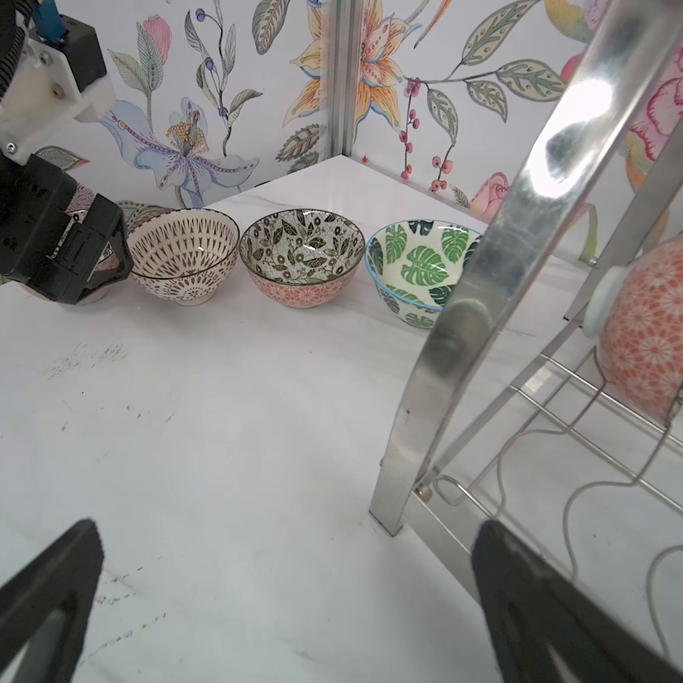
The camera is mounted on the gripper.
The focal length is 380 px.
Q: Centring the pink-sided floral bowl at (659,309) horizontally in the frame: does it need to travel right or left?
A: Left
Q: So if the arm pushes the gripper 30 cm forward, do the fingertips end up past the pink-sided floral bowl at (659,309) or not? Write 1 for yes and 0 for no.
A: 1
